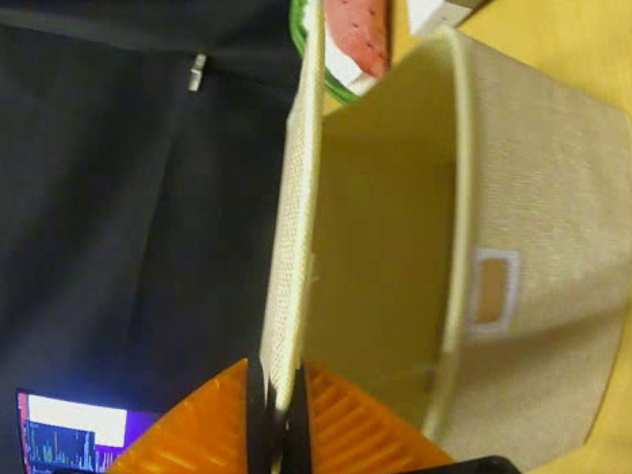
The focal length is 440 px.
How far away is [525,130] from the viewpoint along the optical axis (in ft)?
0.585

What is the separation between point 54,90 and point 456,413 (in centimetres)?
122.0

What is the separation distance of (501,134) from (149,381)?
3.666ft

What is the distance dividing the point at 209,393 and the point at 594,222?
20.8 centimetres

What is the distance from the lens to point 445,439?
16.5 cm

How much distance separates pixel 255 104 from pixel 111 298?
2.308 feet

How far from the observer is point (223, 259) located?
112.6 centimetres

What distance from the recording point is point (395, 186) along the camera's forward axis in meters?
0.356

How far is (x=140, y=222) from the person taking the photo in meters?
1.059

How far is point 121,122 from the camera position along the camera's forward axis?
1041 millimetres

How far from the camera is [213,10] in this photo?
882 millimetres

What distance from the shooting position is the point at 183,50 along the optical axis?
1.066 m

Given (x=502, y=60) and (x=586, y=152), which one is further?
(x=586, y=152)

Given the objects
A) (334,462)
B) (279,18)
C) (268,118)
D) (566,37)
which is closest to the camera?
(334,462)

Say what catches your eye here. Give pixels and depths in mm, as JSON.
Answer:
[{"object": "watermelon-slice toy", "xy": [349, 15], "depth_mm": 490}, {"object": "lit screen", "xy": [80, 434], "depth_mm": 814}, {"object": "beige fabric box", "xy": [546, 245], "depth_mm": 185}]

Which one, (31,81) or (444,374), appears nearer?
(444,374)

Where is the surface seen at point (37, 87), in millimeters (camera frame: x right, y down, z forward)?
(-747, -442, 956)

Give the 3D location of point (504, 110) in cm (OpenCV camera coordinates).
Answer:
(8.2, -5.9, 17.2)
